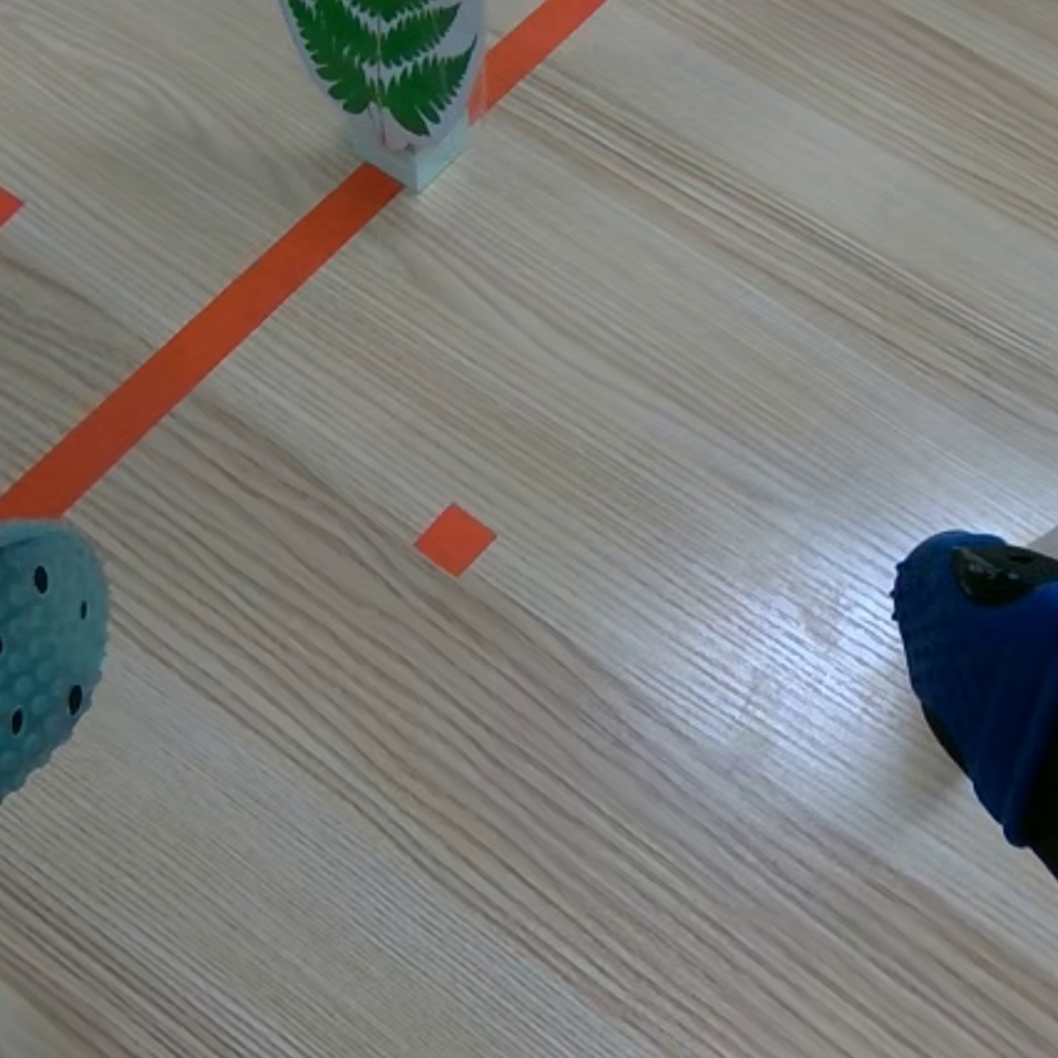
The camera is 0.302 m above the table.
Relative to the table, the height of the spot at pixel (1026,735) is 0.215 m.
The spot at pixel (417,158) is 0.019 m above the table.
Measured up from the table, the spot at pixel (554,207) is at 0.000 m.
